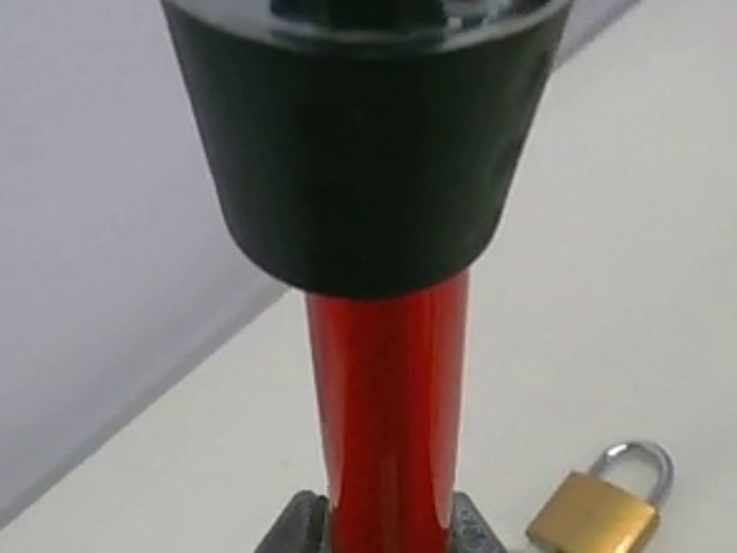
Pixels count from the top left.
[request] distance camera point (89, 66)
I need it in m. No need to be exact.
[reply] Approx. 0.57 m
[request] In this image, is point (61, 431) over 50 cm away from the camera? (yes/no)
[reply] Yes
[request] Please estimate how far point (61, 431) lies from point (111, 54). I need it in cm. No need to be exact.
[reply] Approx. 24 cm
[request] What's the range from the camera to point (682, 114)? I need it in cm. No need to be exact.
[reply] Approx. 64 cm
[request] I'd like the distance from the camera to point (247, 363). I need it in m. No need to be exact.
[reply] Approx. 0.62 m
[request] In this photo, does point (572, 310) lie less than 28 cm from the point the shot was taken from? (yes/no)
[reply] No
